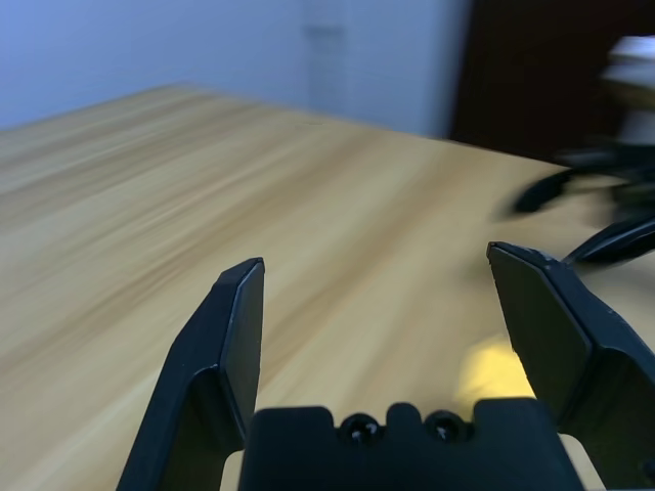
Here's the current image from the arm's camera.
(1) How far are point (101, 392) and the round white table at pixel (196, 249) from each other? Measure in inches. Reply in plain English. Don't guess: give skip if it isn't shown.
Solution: skip
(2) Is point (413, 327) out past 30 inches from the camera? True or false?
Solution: False
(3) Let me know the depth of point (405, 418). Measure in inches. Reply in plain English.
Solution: The distance from the camera to point (405, 418) comes out to 2.4 inches.
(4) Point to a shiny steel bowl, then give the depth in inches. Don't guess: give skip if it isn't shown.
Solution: skip
